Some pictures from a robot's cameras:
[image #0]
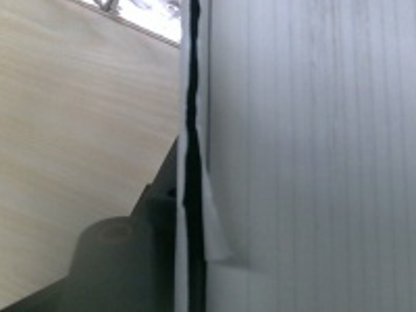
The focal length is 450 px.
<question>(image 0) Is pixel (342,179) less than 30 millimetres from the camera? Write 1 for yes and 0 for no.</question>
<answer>0</answer>
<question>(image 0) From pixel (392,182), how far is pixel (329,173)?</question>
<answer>10 millimetres.</answer>
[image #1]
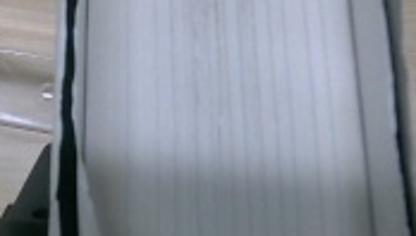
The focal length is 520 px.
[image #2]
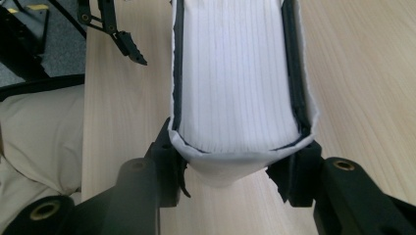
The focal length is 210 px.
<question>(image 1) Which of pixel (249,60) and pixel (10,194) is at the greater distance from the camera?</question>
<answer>Pixel (10,194).</answer>
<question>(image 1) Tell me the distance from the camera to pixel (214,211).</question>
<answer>70 millimetres.</answer>
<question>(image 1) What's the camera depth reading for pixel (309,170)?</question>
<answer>72 millimetres.</answer>
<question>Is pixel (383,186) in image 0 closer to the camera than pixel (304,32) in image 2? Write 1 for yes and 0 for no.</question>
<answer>1</answer>
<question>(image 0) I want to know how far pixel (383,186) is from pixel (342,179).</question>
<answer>6 millimetres.</answer>
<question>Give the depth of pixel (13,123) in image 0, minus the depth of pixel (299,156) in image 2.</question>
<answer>250 millimetres.</answer>
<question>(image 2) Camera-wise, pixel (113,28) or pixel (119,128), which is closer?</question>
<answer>Pixel (113,28).</answer>
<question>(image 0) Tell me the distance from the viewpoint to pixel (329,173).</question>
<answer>67 millimetres.</answer>
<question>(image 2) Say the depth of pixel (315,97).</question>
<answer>288 millimetres.</answer>
